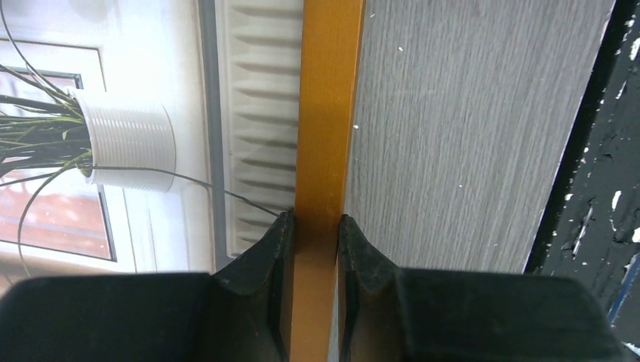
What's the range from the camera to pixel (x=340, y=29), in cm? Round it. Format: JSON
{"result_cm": 11}
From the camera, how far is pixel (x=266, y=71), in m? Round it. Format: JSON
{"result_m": 0.19}
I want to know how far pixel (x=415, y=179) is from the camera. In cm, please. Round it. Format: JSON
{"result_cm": 21}
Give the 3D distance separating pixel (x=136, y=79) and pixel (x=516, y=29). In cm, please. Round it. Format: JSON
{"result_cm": 21}
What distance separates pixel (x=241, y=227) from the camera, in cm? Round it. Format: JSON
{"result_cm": 22}
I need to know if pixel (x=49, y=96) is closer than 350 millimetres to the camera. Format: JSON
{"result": true}
